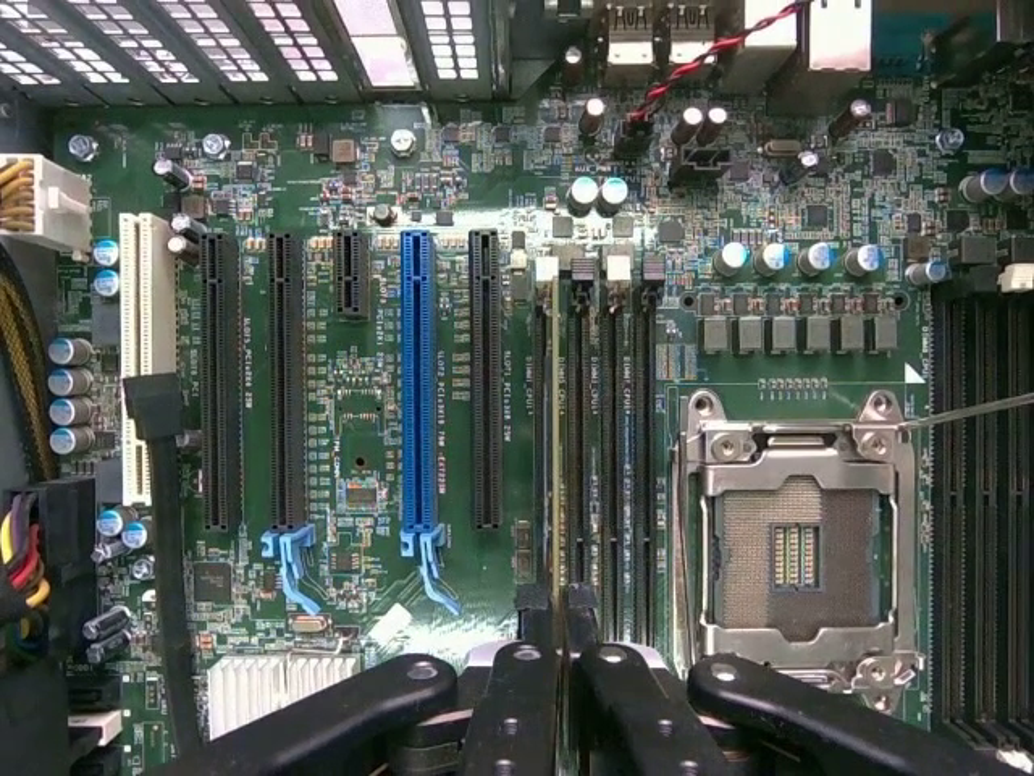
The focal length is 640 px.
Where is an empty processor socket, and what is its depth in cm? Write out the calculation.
Position in the image: (800, 540)
Endpoints: (701, 548), (915, 546)
Size in the image = sqrt((915 - 701)^2 + (548 - 546)^2) = 214 px
True size ≈ 6.8 cm
Distance from the camera = focal length * true size / size in the image = 640 * 6.8 / 214 = 20.3 cm
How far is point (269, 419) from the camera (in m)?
0.20
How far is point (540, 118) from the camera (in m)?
0.20
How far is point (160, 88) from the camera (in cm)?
18.7
